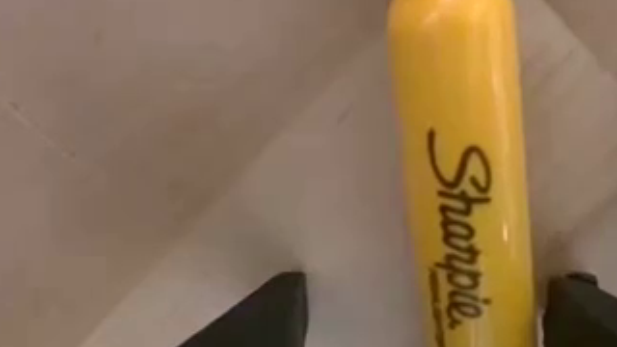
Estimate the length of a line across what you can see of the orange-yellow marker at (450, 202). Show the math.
Real size ≈ 1.6 cm
Endpoints: (407, 205), (526, 197)
Apparent size = √((526 − 407)² + (205 − 197)²) = 119 px
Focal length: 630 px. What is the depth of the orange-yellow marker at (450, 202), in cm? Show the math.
Distance = focal length × real size ÷ apparent size = 630 × 1.6 ÷ 119 = 8.5 cm
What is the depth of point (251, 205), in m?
0.10
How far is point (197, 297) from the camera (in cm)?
10.1
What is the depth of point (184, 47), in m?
0.09
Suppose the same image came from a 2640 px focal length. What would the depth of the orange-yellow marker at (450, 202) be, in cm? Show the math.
Distance = focal length × real size ÷ apparent size = 2640 × 1.6 ÷ 119 = 35.5 cm
